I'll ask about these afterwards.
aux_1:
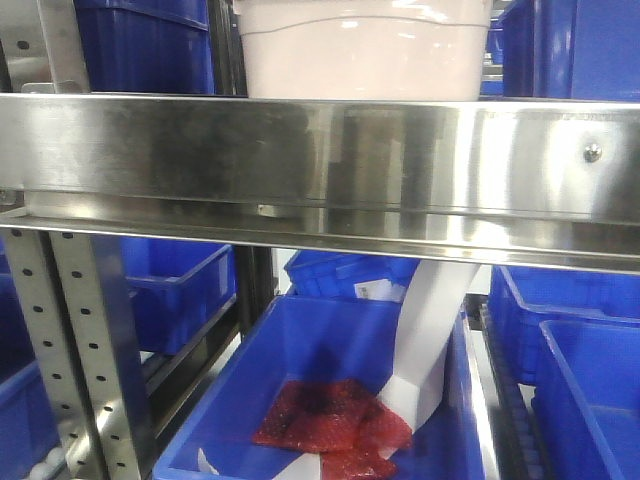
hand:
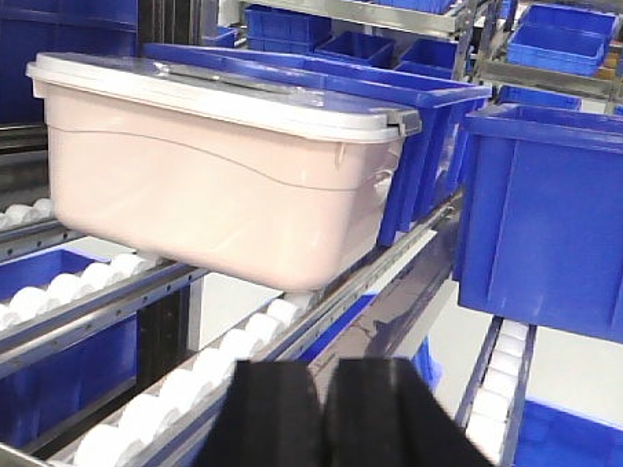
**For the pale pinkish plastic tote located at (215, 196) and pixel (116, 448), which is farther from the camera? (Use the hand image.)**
The pale pinkish plastic tote located at (215, 196).

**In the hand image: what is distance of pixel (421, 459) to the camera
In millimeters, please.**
84 mm.

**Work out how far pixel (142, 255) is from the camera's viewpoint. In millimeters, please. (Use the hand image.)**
596 mm.

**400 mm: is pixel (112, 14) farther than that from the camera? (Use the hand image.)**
Yes.

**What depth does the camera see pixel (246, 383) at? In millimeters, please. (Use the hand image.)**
102 mm.

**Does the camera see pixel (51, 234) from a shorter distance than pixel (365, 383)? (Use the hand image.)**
No.

